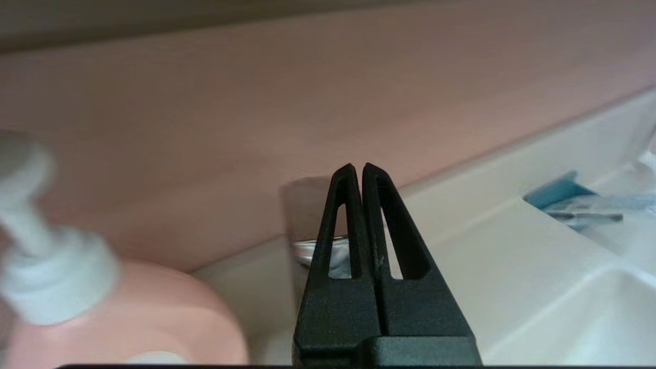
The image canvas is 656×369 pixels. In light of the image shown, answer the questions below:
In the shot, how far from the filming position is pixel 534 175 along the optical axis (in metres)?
0.395

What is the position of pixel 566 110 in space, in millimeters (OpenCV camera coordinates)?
(279, -86, 396)

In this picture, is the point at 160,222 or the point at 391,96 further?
the point at 391,96

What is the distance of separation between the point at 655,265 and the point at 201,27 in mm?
541

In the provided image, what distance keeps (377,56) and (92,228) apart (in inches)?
8.43

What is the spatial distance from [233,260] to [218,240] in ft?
0.072

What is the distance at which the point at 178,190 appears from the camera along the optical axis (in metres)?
0.215

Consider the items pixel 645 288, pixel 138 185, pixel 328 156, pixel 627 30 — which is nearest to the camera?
pixel 138 185

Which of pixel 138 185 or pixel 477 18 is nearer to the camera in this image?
pixel 138 185

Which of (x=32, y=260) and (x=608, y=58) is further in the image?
(x=608, y=58)

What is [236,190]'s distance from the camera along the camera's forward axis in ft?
0.777

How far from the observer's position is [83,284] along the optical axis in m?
0.145

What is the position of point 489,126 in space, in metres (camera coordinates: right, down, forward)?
(0.161, -0.058, 0.339)

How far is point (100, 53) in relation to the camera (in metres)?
0.163

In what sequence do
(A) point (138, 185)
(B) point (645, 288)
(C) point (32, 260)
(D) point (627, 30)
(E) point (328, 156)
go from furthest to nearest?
(D) point (627, 30)
(B) point (645, 288)
(E) point (328, 156)
(A) point (138, 185)
(C) point (32, 260)

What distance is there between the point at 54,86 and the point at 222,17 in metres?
0.087

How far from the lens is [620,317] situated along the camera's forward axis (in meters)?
0.327

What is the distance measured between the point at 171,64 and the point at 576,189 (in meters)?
0.495

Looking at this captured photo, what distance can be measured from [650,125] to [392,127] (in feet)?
1.537

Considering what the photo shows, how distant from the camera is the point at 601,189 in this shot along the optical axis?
48.2 centimetres

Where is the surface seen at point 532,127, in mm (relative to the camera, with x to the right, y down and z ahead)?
(227, -63, 377)

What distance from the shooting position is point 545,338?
0.965ft

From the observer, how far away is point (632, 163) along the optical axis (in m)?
0.528
